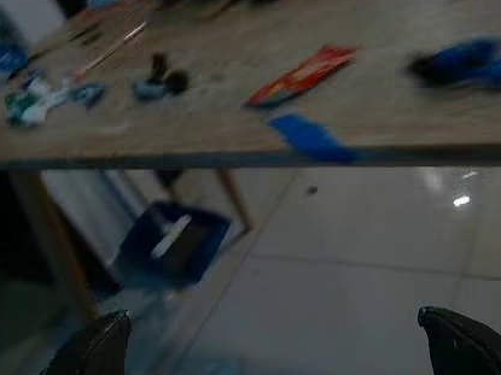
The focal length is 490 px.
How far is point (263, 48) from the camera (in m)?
0.438
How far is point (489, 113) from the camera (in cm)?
23.7
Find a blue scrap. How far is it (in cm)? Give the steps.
Pixel: (310, 139)
Endpoints: (302, 155), (323, 128)
Size in the image = √((323 − 302)² + (155 − 128)²) = 34 px
Real size ≈ 2.0 cm
Distance from the camera = focal length × real size ÷ size in the image = 490 × 2.0 ÷ 34 = 28.8 cm
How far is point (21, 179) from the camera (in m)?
0.745
